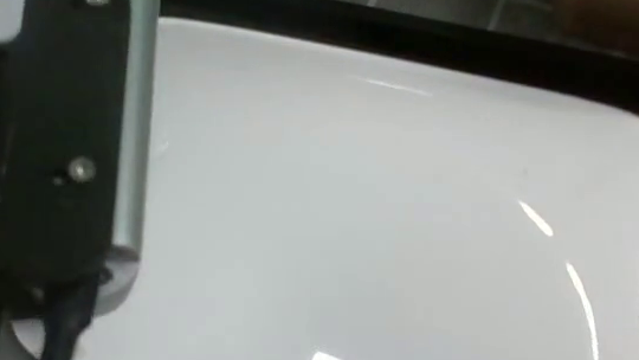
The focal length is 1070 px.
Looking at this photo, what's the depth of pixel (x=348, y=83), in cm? ~42.1cm
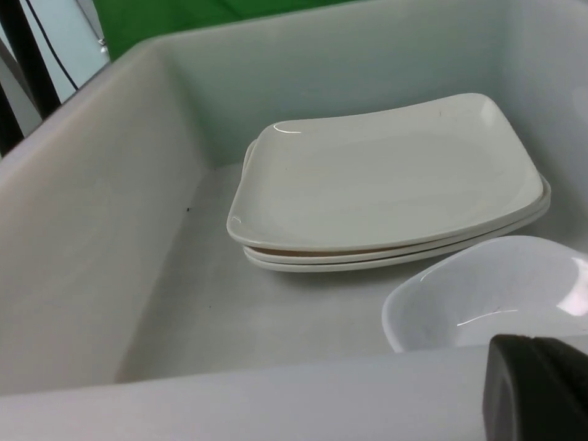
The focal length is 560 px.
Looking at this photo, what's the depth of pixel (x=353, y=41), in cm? ~55.0cm
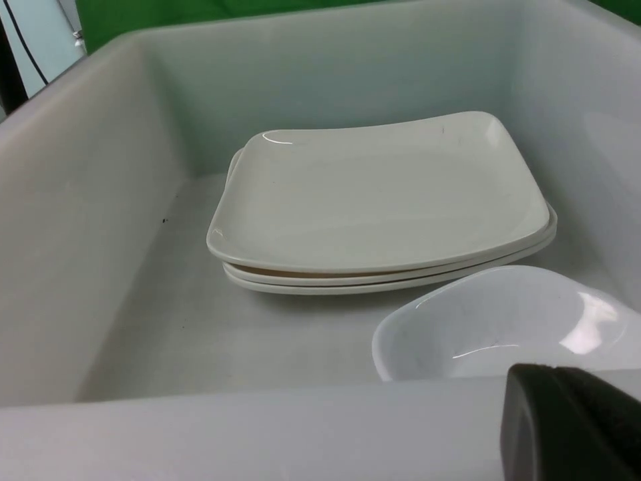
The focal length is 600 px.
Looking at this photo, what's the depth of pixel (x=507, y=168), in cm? ~48.0cm
